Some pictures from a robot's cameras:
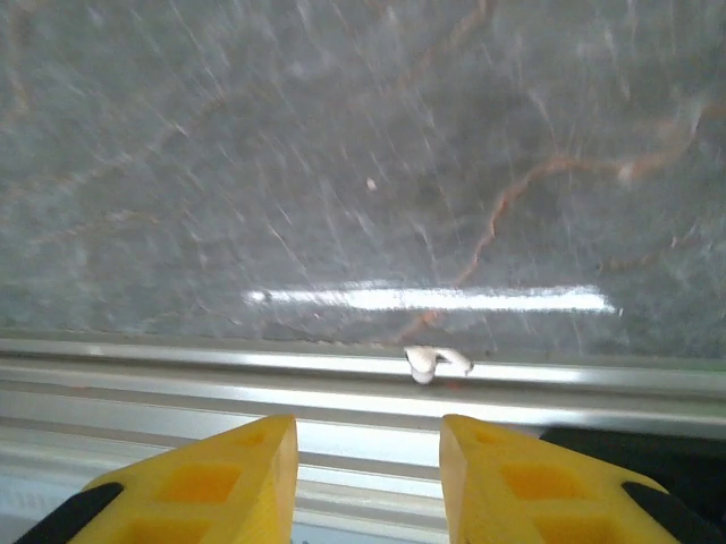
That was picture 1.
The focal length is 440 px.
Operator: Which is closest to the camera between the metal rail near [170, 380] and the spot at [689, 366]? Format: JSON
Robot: {"estimate": "spot at [689, 366]"}
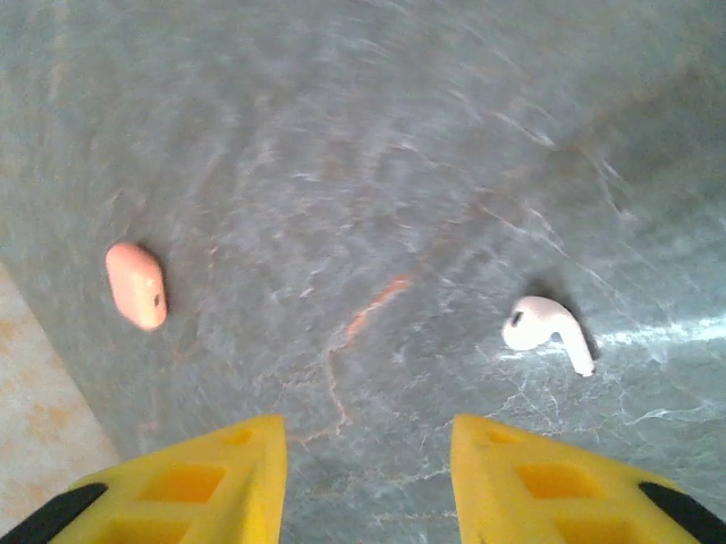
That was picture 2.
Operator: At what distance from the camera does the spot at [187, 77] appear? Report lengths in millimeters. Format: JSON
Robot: {"estimate_mm": 211}
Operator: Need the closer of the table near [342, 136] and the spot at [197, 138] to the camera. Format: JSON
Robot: {"estimate": "table near [342, 136]"}
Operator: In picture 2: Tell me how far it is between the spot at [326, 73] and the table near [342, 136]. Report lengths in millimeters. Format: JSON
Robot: {"estimate_mm": 24}
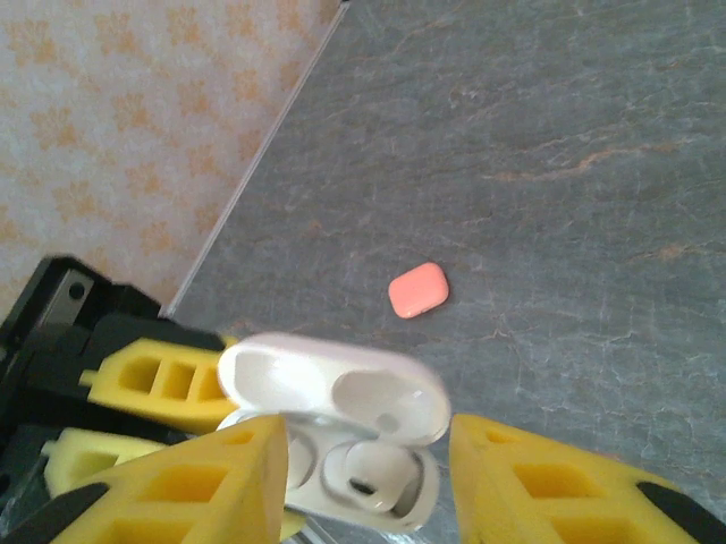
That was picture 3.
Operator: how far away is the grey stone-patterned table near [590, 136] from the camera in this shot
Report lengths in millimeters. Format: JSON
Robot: {"estimate_mm": 424}
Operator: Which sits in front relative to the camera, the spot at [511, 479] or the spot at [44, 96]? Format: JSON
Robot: {"estimate": "spot at [511, 479]"}
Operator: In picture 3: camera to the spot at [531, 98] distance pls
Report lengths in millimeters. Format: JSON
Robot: {"estimate_mm": 472}
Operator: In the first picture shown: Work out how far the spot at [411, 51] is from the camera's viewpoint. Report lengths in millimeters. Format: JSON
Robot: {"estimate_mm": 168}
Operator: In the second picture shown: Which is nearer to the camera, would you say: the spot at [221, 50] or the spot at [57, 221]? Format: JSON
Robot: {"estimate": "spot at [221, 50]"}
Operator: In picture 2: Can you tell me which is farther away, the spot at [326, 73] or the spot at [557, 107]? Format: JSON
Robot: {"estimate": "spot at [326, 73]"}
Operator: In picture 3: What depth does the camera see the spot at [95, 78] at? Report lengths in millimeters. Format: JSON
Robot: {"estimate_mm": 565}
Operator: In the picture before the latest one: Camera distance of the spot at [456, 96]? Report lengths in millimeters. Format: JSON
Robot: {"estimate_mm": 140}
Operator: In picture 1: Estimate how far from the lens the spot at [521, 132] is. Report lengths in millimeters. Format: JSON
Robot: {"estimate_mm": 166}
